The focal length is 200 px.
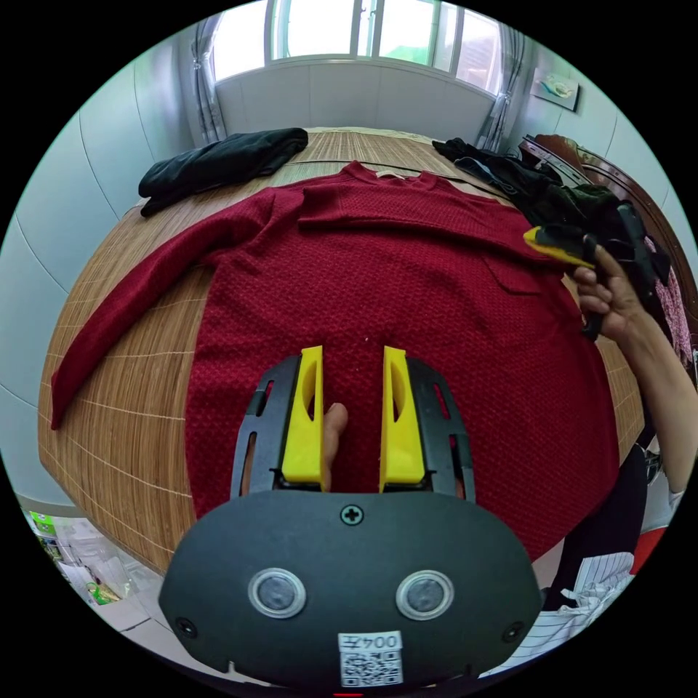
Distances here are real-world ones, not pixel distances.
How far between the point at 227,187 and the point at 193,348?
1.378 feet

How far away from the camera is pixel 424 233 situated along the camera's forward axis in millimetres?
238

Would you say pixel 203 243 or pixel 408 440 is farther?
pixel 203 243

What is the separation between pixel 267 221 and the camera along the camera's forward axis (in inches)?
8.50

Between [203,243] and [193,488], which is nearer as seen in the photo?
[193,488]

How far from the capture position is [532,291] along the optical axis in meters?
0.22

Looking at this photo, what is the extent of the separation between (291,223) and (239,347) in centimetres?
17.9

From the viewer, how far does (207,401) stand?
0.449 feet

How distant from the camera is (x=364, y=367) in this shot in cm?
16.1

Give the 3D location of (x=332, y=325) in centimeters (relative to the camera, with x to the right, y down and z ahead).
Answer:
(-1.9, -2.6, 17.6)

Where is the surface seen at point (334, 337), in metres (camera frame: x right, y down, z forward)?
(-0.017, -0.015, 0.172)

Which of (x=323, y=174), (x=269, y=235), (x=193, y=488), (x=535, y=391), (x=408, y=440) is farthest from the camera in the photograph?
(x=323, y=174)

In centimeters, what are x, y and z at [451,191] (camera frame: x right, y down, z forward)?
(20.6, -34.5, 32.2)

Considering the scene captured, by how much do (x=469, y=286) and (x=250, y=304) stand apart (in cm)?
23.2

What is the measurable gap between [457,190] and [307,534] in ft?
1.82

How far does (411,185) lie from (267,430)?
1.516 ft

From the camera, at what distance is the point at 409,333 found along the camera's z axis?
17.8 centimetres

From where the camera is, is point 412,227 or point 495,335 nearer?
point 495,335

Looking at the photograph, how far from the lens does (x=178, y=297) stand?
193 millimetres

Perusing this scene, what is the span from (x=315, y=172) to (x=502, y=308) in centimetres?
44.7

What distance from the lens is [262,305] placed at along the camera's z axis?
0.18 meters

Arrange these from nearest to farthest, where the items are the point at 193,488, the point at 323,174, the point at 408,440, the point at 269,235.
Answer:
the point at 408,440 → the point at 193,488 → the point at 269,235 → the point at 323,174

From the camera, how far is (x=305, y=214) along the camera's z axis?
9.31 inches
